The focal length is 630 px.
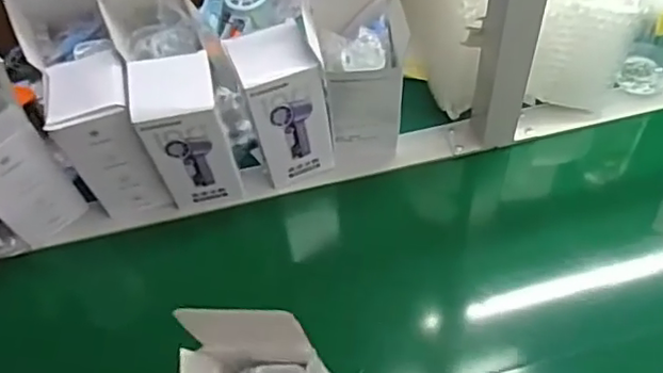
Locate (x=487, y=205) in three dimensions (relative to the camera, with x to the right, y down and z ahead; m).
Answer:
(0.199, 0.023, 0.803)

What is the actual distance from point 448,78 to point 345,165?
149 millimetres

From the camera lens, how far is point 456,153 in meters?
0.701

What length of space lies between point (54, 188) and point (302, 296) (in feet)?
1.242

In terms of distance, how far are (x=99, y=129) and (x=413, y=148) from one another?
331 millimetres

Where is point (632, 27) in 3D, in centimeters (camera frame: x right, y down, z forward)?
(32.0, -17.0, 65.4)

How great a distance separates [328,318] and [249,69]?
45.4 centimetres

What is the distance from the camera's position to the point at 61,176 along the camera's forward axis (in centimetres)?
62.5

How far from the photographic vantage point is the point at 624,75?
73.4 centimetres

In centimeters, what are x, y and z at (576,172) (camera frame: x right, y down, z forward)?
(33.8, -2.1, 86.4)

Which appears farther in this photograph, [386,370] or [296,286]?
[386,370]

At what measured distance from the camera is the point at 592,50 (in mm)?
666

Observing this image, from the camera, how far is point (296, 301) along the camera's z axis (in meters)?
0.889

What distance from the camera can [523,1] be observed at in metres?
0.530

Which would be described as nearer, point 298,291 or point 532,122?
point 532,122

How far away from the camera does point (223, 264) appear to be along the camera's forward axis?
862 millimetres

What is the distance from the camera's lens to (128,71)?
1.880 ft

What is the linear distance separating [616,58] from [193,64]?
0.454 metres

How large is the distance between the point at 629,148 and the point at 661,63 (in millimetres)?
146

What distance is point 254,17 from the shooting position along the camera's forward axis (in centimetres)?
79.6

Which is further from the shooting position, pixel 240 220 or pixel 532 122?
pixel 240 220

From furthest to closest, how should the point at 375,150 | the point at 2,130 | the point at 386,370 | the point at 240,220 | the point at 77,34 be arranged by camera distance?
the point at 386,370
the point at 240,220
the point at 375,150
the point at 77,34
the point at 2,130

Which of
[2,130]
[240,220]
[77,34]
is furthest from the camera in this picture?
[240,220]
